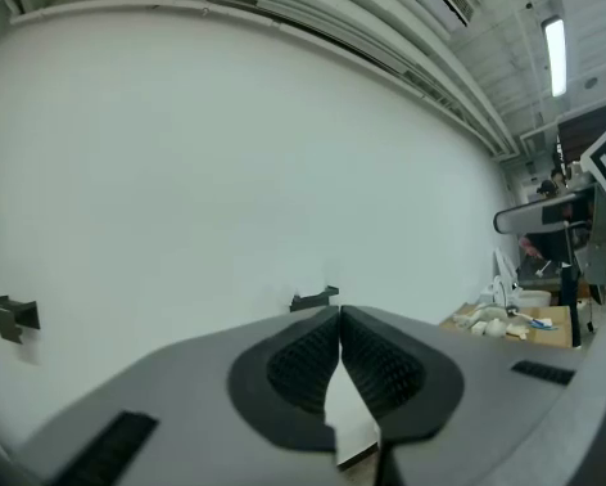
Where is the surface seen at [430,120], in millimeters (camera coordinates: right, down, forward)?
(1128, -1094, 1280)

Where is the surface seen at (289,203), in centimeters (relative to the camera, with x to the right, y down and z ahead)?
(-5.4, -15.0, 74.2)

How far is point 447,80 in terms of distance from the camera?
0.922 meters

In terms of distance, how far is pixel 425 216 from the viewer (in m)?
1.082

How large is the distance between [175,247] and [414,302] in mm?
1140

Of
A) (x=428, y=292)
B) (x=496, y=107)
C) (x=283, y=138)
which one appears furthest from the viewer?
(x=496, y=107)

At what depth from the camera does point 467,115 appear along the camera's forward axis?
52.30 inches

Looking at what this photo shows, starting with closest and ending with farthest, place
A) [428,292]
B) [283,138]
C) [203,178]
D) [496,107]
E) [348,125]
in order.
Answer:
[203,178] → [283,138] → [348,125] → [428,292] → [496,107]

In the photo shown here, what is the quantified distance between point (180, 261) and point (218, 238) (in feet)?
0.469

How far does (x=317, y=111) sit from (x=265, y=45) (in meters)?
0.499

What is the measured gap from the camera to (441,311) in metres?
1.084

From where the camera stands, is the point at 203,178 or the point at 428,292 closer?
the point at 203,178

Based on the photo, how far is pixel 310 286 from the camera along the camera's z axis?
29.49 inches

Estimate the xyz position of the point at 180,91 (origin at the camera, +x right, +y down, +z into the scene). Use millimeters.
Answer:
(-519, -569, 588)

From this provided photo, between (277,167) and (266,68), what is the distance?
1.805 feet

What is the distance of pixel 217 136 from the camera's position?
0.648 meters

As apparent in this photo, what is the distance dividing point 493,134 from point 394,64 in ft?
5.938

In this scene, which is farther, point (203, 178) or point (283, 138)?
point (283, 138)

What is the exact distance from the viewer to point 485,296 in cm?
116.7

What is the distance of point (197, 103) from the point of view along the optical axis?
617 mm

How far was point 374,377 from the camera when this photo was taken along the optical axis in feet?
0.269

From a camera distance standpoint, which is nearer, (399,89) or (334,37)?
(334,37)

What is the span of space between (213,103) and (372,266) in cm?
99.4
